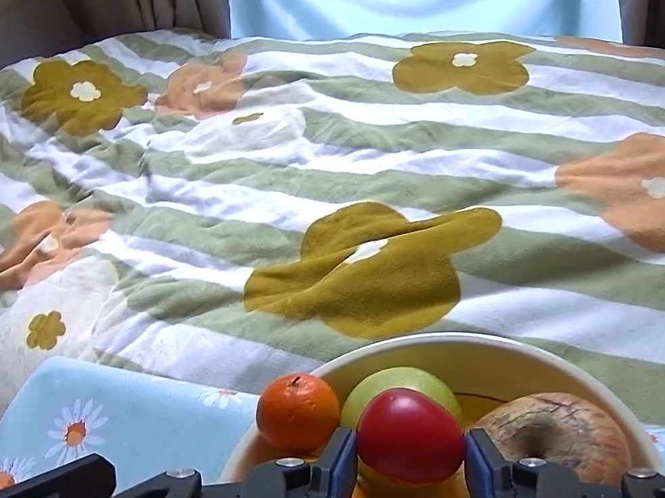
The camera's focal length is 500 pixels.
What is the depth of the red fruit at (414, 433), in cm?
14.4
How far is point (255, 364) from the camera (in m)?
0.509
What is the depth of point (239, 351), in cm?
52.0
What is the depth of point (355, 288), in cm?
55.5
